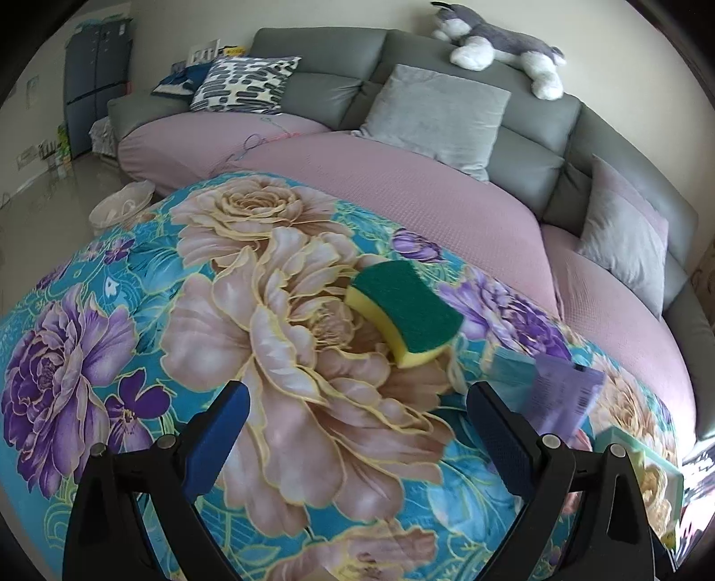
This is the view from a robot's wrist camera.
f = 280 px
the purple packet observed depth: 13.7 cm.
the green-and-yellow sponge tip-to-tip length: 9.9 cm.
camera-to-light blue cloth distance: 18.8 cm.
